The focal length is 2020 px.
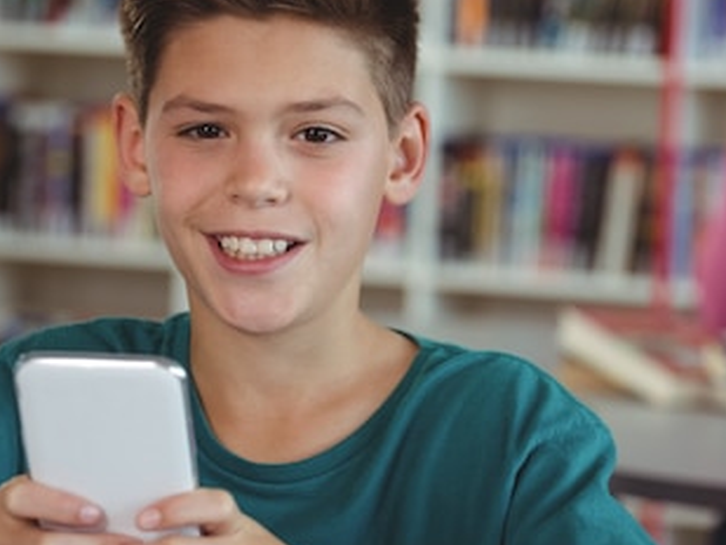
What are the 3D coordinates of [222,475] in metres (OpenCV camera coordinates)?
(-0.09, 0.13, 1.26)

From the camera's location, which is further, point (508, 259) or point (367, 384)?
point (508, 259)

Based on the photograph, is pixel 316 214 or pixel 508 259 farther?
pixel 508 259

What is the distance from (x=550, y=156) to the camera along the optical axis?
3.92 m

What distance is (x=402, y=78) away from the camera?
1313 mm

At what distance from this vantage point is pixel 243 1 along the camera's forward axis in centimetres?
121

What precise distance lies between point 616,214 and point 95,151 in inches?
42.3

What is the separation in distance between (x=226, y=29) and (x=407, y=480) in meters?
0.30

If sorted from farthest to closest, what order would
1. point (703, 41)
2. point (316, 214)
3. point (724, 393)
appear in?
point (703, 41), point (724, 393), point (316, 214)

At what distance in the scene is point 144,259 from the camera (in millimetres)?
4103

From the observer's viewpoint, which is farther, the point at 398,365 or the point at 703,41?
the point at 703,41

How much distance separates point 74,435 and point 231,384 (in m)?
0.39

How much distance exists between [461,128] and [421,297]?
38 centimetres

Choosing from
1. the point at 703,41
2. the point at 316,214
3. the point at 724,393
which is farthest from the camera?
the point at 703,41

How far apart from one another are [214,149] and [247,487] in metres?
0.21

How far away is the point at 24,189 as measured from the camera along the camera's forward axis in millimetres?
4204

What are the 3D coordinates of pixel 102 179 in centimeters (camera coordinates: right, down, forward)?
(-53, -19, 415)

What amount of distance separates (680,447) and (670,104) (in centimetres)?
190

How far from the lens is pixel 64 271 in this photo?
14.6ft

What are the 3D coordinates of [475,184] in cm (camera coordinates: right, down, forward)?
(22, -17, 396)

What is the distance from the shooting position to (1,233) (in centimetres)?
422

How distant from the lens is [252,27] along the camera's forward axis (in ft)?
3.99

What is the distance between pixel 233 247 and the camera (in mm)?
1220
